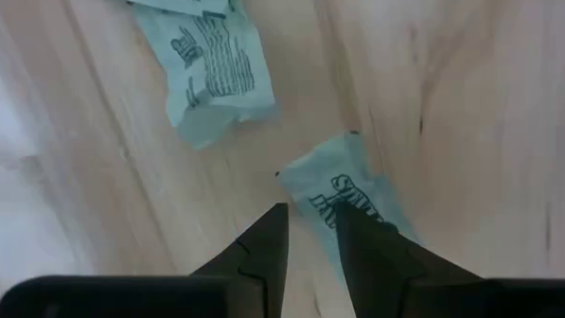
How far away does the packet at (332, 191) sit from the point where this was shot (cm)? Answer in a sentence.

The depth at the packet at (332, 191) is 11.3 centimeters.

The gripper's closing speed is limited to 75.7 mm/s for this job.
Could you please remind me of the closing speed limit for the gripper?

75.7 mm/s

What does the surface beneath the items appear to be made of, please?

Light-coloured wood

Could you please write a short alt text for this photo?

A dark gripper reaches toward small pale packets with dark print lying on a light surface.

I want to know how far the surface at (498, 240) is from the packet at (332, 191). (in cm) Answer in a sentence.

A string stretched from the surface at (498, 240) to the packet at (332, 191) would measure 7.1 centimeters.

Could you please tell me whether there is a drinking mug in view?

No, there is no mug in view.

